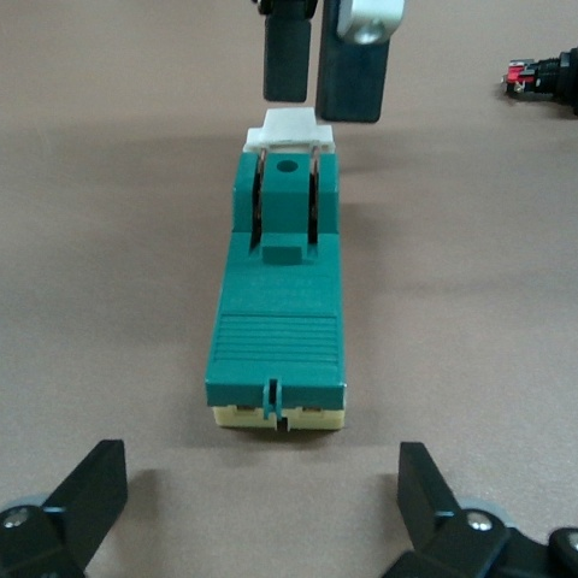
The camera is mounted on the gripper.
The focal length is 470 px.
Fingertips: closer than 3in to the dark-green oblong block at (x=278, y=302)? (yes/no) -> Yes.
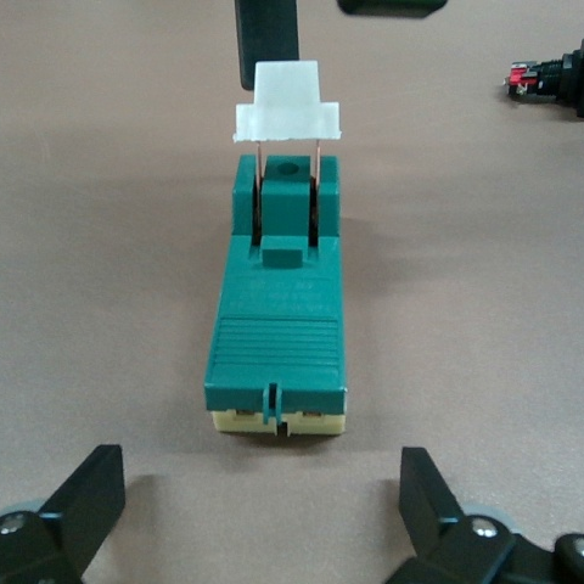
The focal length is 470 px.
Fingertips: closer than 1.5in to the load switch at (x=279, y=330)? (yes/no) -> No.
